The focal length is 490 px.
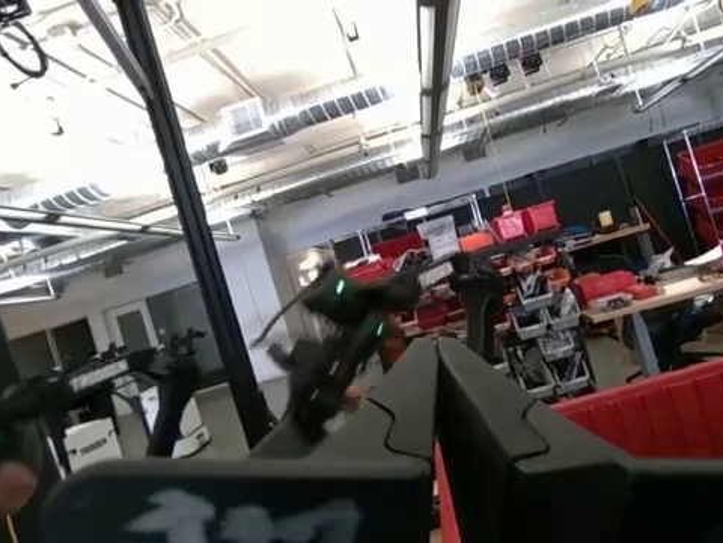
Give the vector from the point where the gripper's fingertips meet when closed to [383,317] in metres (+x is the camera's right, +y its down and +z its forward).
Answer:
(0.015, 0.045, 0.567)

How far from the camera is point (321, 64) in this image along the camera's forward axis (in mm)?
3592

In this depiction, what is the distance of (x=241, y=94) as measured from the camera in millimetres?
3732

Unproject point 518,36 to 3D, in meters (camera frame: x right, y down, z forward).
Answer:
(1.106, -1.644, 3.355)

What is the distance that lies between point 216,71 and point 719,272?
3.253 metres

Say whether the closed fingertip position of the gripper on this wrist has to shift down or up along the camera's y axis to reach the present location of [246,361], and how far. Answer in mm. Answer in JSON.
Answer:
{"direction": "down", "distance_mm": 130}

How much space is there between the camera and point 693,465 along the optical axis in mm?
33

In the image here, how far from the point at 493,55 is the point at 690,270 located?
2.042 metres

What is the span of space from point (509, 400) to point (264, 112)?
3.904m

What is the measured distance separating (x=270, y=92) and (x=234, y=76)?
14.61 inches

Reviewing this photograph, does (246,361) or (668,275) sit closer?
(246,361)

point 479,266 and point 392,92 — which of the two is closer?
point 479,266

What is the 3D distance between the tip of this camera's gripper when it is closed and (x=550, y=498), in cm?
6.1

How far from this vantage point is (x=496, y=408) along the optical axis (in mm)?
69

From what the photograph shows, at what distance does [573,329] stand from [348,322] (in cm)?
181.0

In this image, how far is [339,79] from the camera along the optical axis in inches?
146.38

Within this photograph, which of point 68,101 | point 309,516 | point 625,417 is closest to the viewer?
point 309,516

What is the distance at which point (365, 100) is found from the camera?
3.691 m

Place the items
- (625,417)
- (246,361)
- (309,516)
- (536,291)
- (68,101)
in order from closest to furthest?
(309,516), (625,417), (246,361), (536,291), (68,101)

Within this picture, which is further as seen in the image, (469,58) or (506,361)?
(469,58)

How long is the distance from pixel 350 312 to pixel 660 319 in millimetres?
2627

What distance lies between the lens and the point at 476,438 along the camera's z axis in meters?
0.071

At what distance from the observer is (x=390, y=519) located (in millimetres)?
35

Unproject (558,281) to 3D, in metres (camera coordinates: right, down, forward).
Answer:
(0.917, 0.046, 2.222)

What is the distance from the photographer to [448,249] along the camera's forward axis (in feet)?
7.825

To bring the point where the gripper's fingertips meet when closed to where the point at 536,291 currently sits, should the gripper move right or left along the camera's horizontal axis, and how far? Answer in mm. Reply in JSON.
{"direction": "right", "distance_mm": 793}

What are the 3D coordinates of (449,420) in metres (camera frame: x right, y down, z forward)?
(0.016, 0.026, 0.084)
